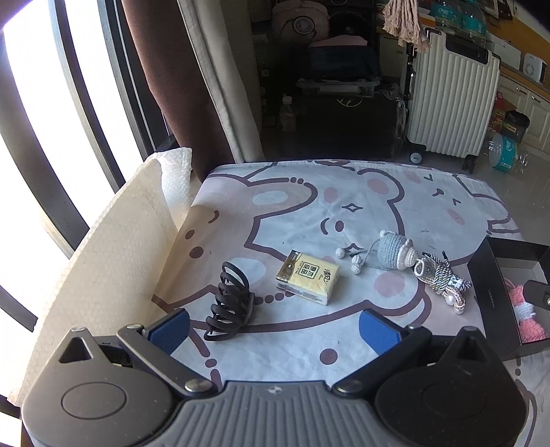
Question: What's the straight distance from the black open box at column 484, row 285 over to the bear-print tablecloth at column 378, row 203?
Answer: 10 inches

Question: Which is nearer in depth, pixel column 278, row 271 or the bear-print tablecloth at column 378, row 203?
Answer: Pixel column 278, row 271

Question: depth from camera for the grey crocheted doll at column 395, row 253
Answer: 13 inches

Question: how far between the grey crocheted doll at column 395, row 253 and the yellow tissue pack at column 308, row 277
Answer: 5 inches

Question: Which object lies further away from the lens, the black open box at column 484, row 285 or pixel column 418, row 114?
Answer: Pixel column 418, row 114

Question: For this image, determine the depth of pixel column 102, row 114.
Answer: 13 inches

Question: How far apart, point to point, are pixel column 229, row 419 and pixel column 308, row 297?
Answer: 11 inches

